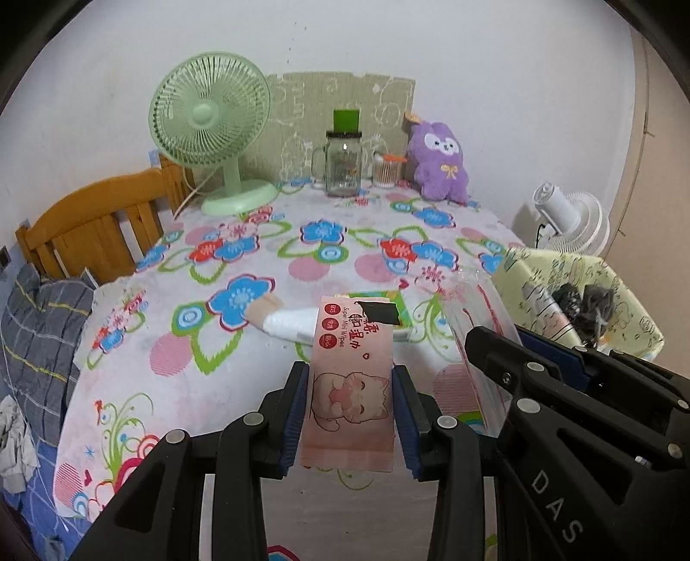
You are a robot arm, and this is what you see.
**Tell me which of point column 384, row 524 and point column 283, row 269 is more distant from the lens. Format: JSON**
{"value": "point column 283, row 269"}

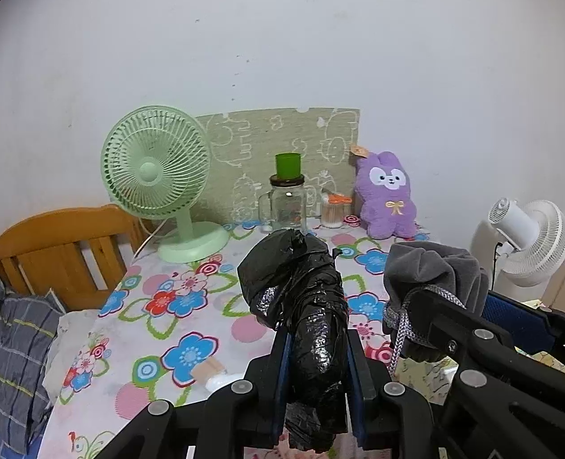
**Tell me which of point column 182, row 152 and point column 531, row 152 is more distant from the lens. Format: JSON**
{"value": "point column 531, row 152"}

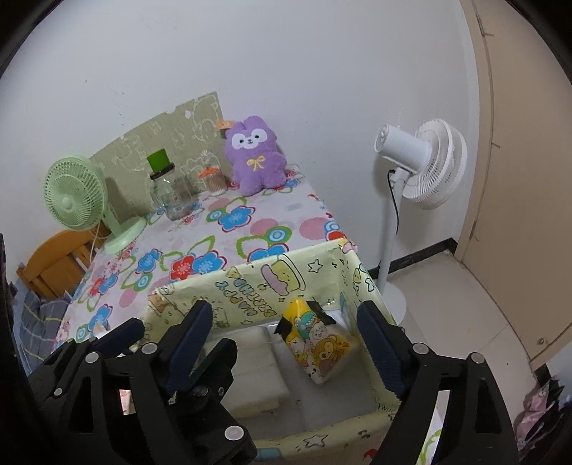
**Tell me which of point column 313, row 325 and point column 467, row 238 is more distant from the lens. Format: JSON**
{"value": "point column 467, row 238"}

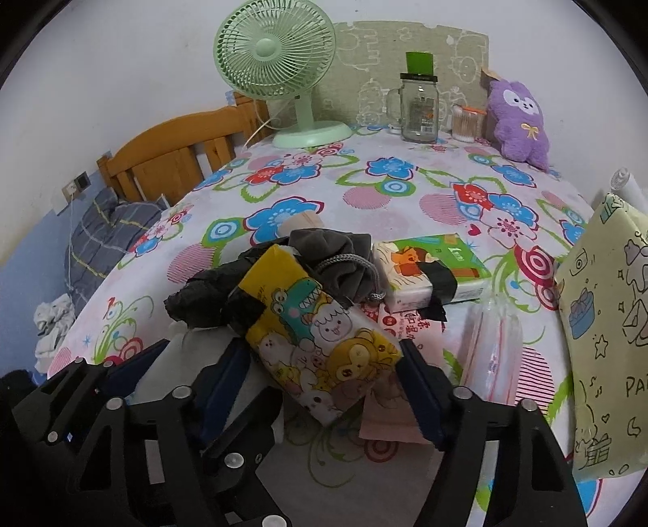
**Tell me which of point column 179, row 187 and point column 215, row 193 is more distant from the lens. Format: JSON**
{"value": "point column 179, row 187"}

